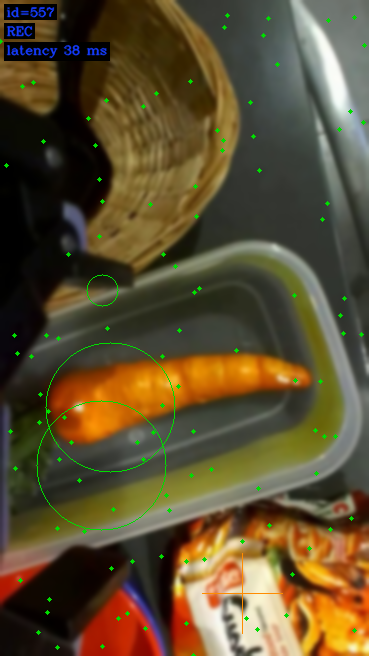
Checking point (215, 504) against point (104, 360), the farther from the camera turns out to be point (104, 360).
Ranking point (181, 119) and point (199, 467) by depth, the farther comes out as point (199, 467).
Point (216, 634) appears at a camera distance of 252 mm.
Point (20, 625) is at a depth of 90 mm.
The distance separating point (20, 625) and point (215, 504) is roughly 149 mm.
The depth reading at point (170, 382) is 253 mm.
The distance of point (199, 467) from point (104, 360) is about 83 mm.
